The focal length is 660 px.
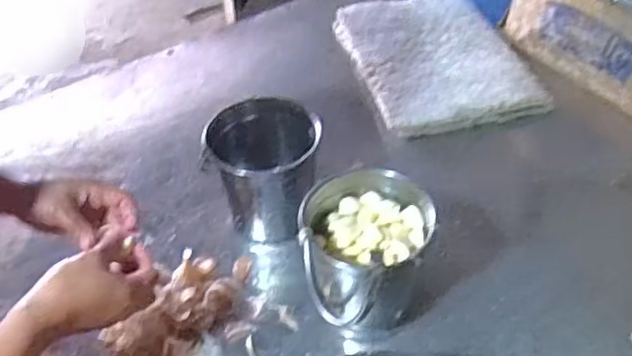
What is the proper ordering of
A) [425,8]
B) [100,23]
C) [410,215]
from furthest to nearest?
[100,23] > [425,8] > [410,215]

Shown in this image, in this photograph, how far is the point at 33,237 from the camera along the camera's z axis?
0.834 metres

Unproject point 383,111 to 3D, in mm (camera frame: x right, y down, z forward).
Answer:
(97, -95, 954)

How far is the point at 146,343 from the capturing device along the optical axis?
69.8 centimetres

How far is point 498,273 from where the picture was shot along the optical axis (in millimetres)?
758

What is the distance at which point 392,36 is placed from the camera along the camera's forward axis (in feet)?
3.544

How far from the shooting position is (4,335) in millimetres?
504

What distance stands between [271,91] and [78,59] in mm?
1787

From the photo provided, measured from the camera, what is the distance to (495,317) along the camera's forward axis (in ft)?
2.365

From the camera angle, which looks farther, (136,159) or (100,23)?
(100,23)

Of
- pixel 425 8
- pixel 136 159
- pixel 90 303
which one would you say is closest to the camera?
pixel 90 303

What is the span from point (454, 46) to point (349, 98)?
0.198 m

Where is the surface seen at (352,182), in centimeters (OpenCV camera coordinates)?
(4.0, 0.5, 72.2)

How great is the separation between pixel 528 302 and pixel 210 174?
0.392m

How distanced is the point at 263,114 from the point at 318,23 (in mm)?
452

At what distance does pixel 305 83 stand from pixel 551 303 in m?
0.493

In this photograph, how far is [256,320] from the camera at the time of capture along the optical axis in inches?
29.09

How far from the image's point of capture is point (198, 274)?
2.532 ft

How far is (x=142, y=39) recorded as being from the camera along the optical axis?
2528 mm

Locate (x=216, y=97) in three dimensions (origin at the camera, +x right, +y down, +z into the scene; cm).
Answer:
(-15.5, -12.5, 101.9)

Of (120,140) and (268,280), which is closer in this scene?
(268,280)

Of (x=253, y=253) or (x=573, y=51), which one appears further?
(x=573, y=51)

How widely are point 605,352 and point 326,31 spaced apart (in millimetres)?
690
